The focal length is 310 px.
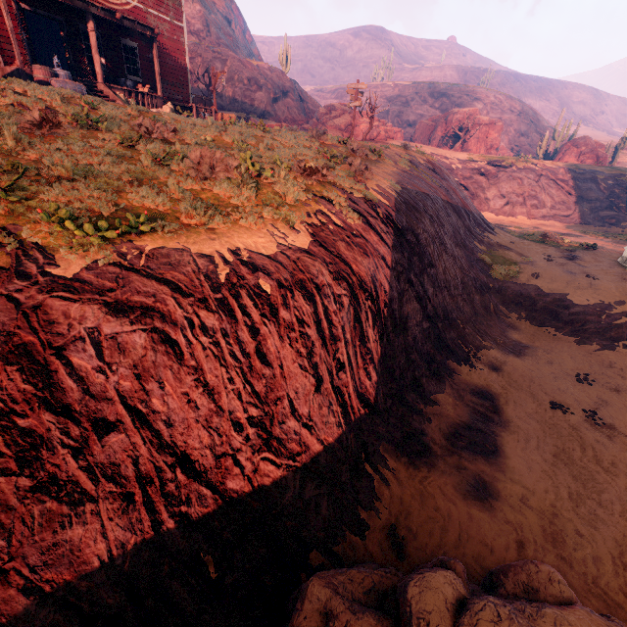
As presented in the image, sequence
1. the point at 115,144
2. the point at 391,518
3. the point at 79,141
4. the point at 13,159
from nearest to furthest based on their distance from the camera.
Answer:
the point at 391,518, the point at 13,159, the point at 79,141, the point at 115,144

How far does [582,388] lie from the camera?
10578mm

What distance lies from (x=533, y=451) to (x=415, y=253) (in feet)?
21.8

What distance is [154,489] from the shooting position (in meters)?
4.40

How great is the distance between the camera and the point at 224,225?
6.56 meters

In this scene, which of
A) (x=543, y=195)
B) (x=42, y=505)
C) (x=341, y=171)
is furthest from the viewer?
(x=543, y=195)

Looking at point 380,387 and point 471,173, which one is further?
point 471,173

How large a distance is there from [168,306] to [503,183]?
36594 mm

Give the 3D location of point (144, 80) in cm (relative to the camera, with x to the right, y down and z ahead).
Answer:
(-953, -1313, 1769)

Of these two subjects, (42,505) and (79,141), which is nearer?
(42,505)

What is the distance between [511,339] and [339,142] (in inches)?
487

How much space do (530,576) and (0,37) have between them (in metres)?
22.8

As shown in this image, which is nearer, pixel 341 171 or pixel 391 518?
pixel 391 518

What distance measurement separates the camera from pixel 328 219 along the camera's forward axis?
8328mm

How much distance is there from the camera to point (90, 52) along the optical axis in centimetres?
2158

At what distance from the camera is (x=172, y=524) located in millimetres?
4484

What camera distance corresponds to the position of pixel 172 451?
15.0 ft

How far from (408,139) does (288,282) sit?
205 feet

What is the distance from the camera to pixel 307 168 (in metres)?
9.39

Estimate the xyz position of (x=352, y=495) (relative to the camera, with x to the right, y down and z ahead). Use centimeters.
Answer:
(76, 356, 614)

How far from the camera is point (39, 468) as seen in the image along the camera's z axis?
3.74 metres

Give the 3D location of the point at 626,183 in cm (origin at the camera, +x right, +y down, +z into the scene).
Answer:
(3159, -1310, 3164)

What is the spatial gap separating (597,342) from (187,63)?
26575 mm
